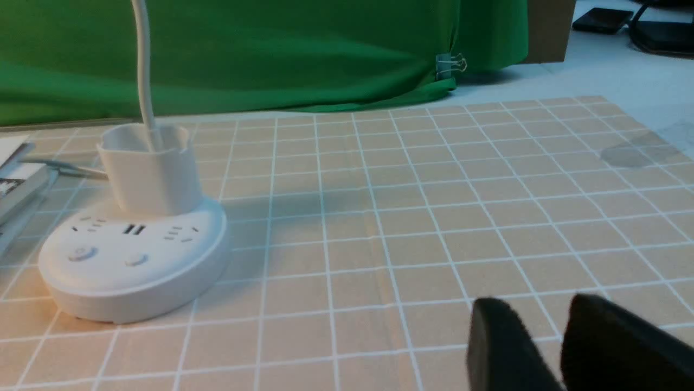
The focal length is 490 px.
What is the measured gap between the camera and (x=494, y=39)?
0.672 m

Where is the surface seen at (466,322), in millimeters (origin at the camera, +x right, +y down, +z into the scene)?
(81, 82, 332)

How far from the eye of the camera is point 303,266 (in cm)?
38.3

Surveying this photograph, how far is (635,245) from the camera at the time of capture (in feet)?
1.300

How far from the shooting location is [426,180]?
0.489m

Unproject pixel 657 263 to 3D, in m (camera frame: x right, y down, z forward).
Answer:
(0.238, 0.048, 0.378)

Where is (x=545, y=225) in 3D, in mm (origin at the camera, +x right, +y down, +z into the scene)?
(170, 21, 423)

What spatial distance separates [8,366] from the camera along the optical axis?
0.309m

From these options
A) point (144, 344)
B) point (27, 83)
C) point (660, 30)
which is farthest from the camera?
point (660, 30)

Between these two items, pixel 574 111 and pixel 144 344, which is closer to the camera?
pixel 144 344

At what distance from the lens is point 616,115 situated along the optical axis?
1.995ft

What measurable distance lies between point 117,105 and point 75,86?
0.183ft

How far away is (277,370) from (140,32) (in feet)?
0.816

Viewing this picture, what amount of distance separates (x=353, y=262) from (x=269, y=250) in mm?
70

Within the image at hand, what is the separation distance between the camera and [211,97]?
639 mm

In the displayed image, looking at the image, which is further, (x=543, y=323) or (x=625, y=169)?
(x=625, y=169)

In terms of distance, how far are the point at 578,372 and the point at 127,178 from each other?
0.346 metres

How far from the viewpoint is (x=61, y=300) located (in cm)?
33.6

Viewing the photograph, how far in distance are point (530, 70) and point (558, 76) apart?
0.145 feet

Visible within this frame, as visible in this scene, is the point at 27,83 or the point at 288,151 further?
the point at 27,83

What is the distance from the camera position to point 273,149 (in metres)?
0.554

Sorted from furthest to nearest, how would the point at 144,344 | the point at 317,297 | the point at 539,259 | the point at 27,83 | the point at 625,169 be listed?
the point at 27,83, the point at 625,169, the point at 539,259, the point at 317,297, the point at 144,344

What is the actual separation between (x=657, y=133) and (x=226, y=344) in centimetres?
52.3
